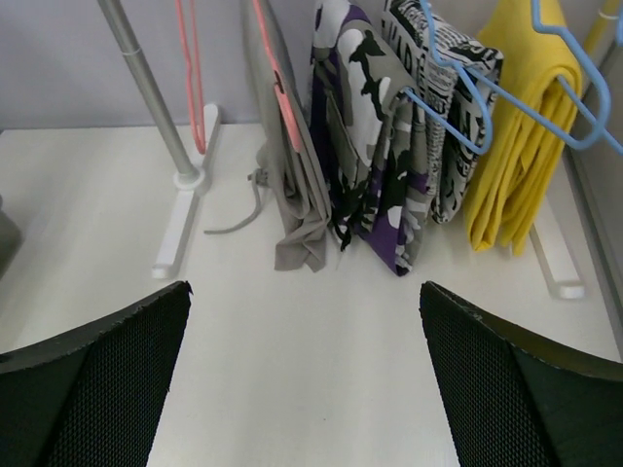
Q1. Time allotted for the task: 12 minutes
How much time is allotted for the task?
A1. 12 minutes

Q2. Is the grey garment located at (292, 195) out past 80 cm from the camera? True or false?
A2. false

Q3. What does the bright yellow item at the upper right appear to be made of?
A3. Fabric

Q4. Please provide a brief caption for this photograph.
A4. Garments hanging above a white surface

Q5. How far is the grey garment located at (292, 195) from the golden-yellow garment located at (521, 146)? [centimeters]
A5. 23.6 cm

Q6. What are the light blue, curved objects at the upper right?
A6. Clothes hangers

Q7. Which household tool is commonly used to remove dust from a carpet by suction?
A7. A vacuum cleaner

